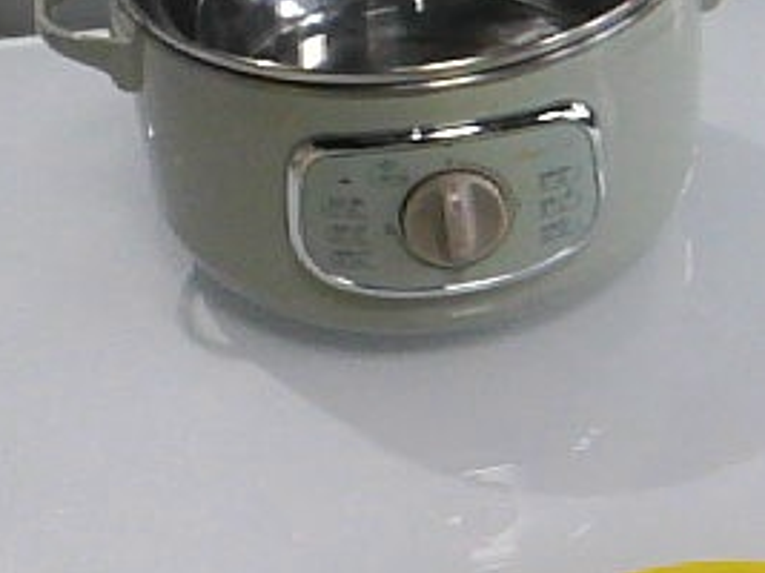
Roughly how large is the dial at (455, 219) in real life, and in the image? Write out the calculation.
Real size ≈ 4.1 cm
Edges: (402, 219), (511, 219)
Apparent size = 511 − 402 = 109 px
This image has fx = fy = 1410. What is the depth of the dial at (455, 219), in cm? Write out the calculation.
Distance from the camera = focal length × real size ÷ apparent size = 1410 × 4.1 ÷ 109 = 53.0 cm
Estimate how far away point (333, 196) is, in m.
0.52
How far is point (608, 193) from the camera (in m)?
0.55
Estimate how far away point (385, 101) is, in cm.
49.6
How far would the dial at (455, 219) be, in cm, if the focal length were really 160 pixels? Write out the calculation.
Distance from the camera = focal length × real size ÷ apparent size = 160 × 4.1 ÷ 109 = 6.0 cm
